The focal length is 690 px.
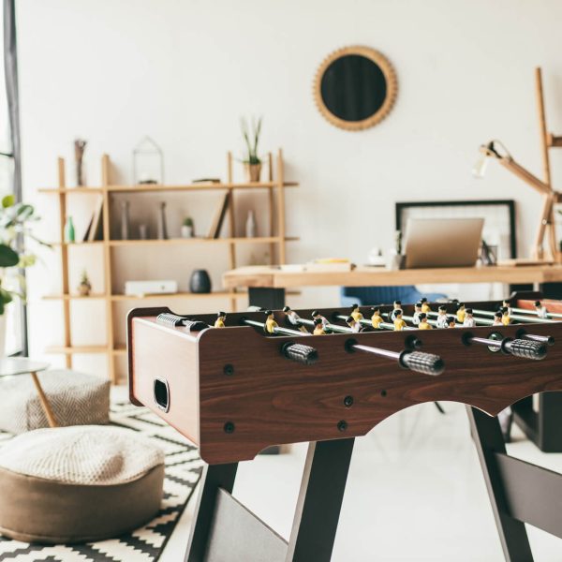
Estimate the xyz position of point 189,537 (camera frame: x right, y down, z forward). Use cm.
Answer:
(-25, 70, 188)

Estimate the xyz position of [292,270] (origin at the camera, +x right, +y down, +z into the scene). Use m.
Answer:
(0.05, -0.05, 3.19)

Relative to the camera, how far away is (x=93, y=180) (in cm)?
507

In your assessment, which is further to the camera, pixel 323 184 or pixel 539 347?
pixel 323 184

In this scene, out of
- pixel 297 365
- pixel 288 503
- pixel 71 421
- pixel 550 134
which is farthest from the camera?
pixel 550 134

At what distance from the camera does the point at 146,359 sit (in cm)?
163

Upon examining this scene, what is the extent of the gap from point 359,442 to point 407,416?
0.61 metres

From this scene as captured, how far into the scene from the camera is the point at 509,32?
5.05 metres

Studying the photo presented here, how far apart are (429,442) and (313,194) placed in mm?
2308

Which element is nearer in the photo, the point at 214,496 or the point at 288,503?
the point at 214,496

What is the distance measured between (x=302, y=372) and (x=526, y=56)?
451cm

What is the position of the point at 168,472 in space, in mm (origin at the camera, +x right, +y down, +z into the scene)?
(-479, 813, 2939)

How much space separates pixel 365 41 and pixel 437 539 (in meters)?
3.83

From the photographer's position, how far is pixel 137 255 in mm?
5098

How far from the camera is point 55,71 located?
508 cm

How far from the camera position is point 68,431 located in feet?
8.28

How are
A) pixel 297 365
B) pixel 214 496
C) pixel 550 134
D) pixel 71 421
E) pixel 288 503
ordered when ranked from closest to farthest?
pixel 297 365, pixel 214 496, pixel 288 503, pixel 71 421, pixel 550 134

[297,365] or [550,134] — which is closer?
[297,365]

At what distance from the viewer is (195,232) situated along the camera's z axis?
16.7 feet

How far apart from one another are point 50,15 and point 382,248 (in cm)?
297

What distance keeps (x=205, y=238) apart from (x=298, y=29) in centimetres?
168

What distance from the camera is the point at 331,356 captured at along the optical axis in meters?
1.33

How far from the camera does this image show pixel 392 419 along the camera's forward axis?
3.77 meters
